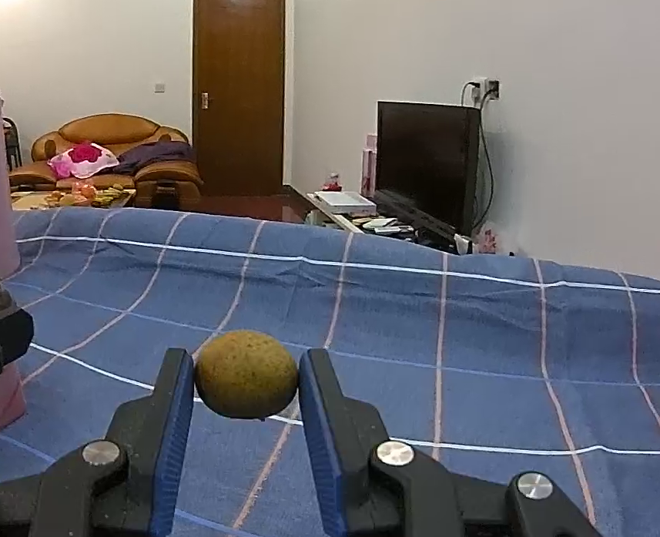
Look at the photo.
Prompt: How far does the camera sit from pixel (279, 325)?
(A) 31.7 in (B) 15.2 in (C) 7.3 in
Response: (B) 15.2 in

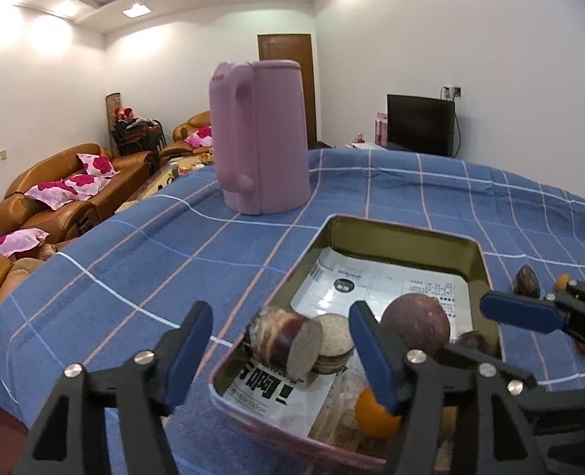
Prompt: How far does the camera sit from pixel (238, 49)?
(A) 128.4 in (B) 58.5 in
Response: (A) 128.4 in

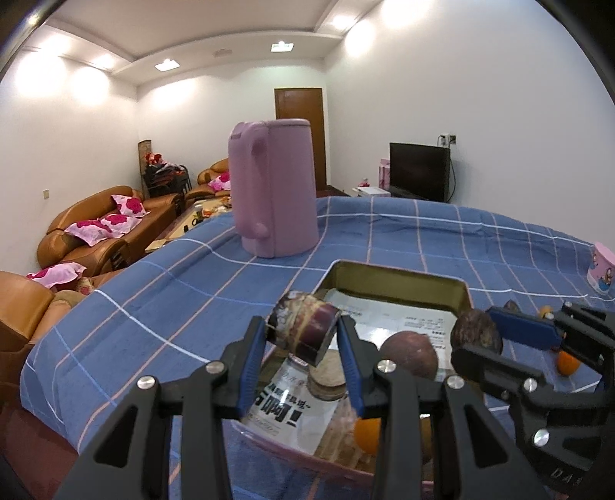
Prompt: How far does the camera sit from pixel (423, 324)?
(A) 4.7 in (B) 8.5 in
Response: (B) 8.5 in

